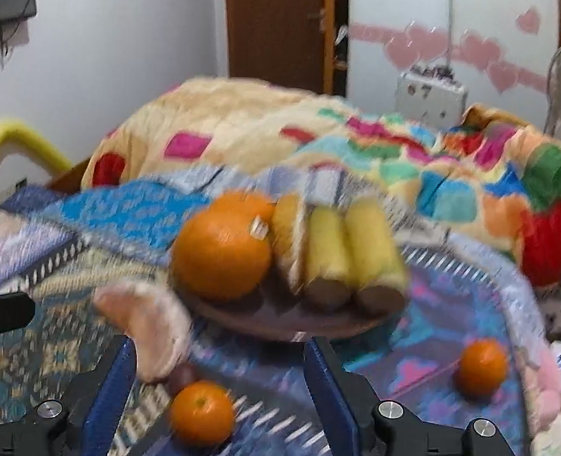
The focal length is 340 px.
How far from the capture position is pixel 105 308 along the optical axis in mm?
218

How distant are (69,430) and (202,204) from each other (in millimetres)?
332

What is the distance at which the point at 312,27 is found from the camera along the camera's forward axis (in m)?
2.31

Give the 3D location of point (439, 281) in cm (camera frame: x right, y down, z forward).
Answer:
(14.6, 4.5, 28.3)

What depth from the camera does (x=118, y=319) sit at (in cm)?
21.1

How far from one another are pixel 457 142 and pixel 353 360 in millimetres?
997

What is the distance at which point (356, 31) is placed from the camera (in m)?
1.77

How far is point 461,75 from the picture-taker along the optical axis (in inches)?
65.86

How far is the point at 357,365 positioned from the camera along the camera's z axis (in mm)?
203

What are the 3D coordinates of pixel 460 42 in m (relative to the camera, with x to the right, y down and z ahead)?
(1.107, -1.094, 1.581)

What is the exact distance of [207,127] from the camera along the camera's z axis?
27.49 inches

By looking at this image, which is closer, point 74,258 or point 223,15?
point 74,258

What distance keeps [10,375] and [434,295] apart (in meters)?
0.33

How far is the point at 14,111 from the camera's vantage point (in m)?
0.98

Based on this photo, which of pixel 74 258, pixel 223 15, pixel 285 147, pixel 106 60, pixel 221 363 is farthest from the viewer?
pixel 223 15

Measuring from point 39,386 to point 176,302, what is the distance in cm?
10.9

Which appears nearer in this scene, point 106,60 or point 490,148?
point 490,148

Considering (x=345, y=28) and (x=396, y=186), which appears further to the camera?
(x=345, y=28)

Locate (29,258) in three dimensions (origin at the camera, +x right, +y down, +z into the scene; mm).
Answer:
(-249, 26, 274)

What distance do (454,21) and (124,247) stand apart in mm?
2127

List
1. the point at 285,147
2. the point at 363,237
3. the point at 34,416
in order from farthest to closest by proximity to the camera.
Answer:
the point at 285,147
the point at 363,237
the point at 34,416

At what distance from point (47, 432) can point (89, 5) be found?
1.82 meters

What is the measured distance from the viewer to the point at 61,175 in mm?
674
